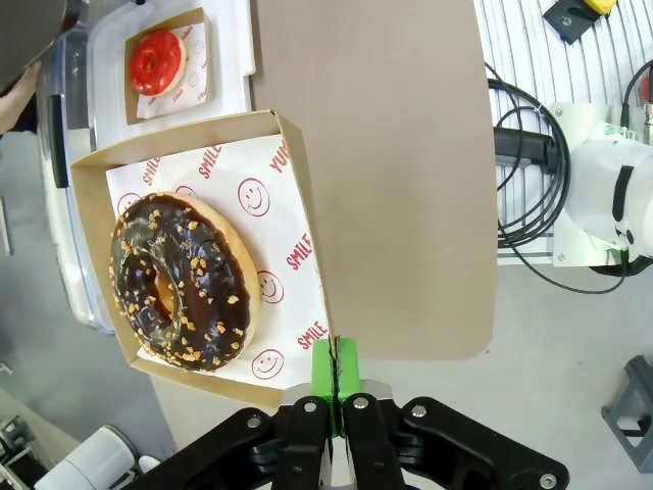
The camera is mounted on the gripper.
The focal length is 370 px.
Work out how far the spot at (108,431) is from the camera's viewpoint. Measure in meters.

That's 2.32 m.

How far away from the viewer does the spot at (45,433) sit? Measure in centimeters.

It's roughly 316 cm from the lens.

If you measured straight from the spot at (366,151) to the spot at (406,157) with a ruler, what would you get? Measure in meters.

0.04 m

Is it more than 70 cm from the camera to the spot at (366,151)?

No.

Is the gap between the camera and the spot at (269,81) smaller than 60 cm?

Yes.

